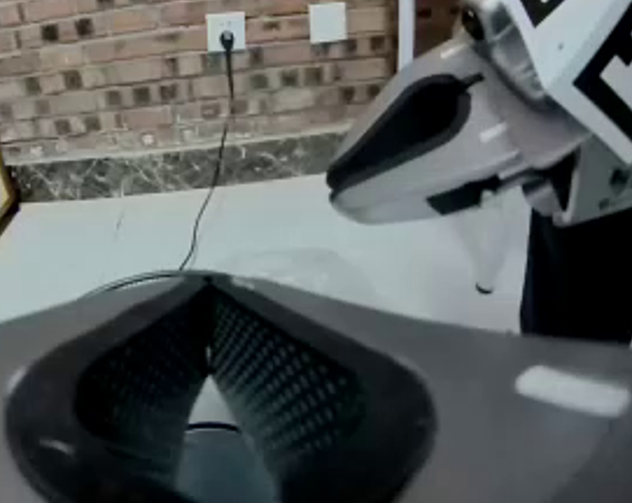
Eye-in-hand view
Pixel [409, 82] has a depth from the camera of 0.206 m.
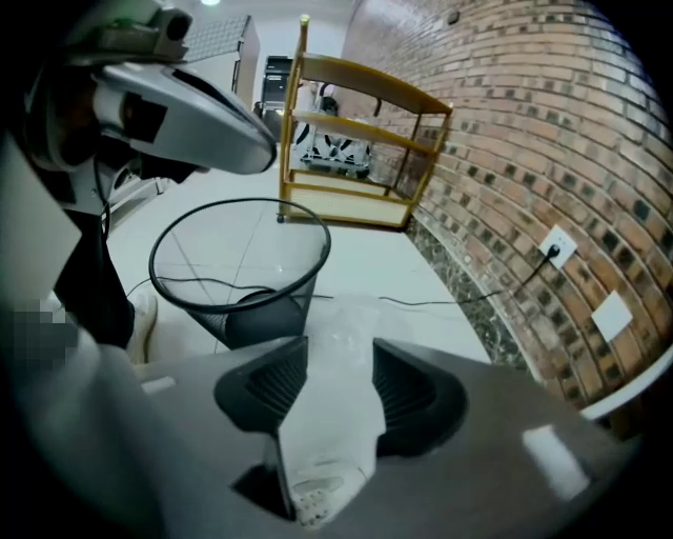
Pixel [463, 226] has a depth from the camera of 0.530 m.
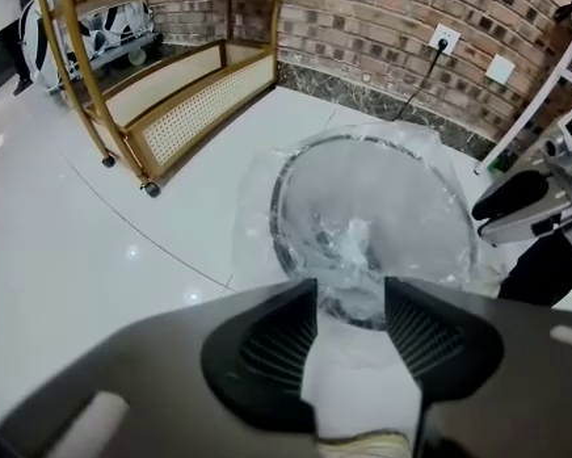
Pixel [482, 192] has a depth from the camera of 0.496 m.
